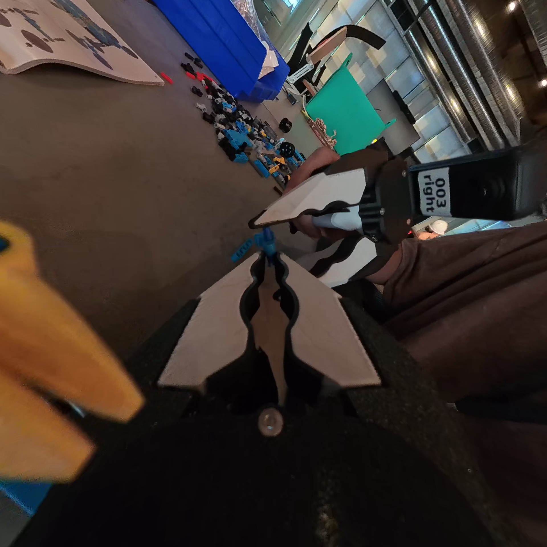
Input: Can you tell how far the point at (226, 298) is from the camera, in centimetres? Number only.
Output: 9.3
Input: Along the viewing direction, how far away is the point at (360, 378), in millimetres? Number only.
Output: 65
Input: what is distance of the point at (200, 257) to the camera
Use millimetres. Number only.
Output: 196
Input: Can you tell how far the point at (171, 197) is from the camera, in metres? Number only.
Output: 0.208
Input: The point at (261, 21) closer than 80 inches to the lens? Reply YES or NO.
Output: NO
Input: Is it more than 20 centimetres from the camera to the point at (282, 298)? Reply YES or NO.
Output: NO
